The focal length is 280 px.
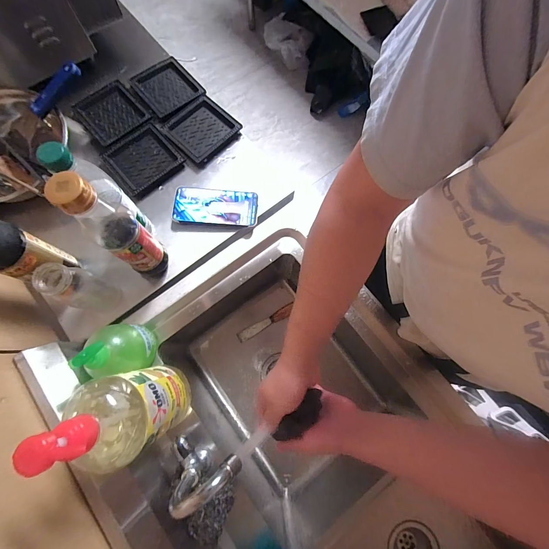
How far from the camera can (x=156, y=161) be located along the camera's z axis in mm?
610

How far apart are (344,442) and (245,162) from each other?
166.3 cm

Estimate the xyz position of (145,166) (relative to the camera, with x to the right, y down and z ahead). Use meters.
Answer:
(-0.282, -0.237, 0.610)

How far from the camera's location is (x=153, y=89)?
26.50 inches

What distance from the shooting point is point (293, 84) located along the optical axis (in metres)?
1.972

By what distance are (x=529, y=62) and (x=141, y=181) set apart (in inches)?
24.75

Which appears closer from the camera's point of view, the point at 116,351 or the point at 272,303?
the point at 116,351

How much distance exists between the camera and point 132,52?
73.8cm

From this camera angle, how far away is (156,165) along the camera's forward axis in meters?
0.610

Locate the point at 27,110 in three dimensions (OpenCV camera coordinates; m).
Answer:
(-0.543, -0.362, 0.612)

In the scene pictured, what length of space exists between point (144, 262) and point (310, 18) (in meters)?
2.149

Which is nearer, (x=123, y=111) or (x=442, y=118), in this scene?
(x=442, y=118)

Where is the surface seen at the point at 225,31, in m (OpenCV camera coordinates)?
(-0.373, -1.865, 2.136)

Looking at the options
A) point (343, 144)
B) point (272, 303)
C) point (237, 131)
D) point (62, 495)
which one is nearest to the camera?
point (62, 495)

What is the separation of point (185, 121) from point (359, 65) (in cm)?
150.3

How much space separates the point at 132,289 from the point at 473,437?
2.104 feet

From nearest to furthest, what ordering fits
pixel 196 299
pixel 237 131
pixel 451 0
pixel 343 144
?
1. pixel 451 0
2. pixel 196 299
3. pixel 237 131
4. pixel 343 144

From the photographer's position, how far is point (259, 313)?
0.763 metres

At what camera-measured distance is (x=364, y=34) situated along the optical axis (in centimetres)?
138.6

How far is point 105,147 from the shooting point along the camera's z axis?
0.616 m

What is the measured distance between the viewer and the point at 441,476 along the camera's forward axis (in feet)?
1.050

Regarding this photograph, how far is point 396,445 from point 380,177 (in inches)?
13.44

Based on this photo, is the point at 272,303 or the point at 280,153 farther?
the point at 280,153
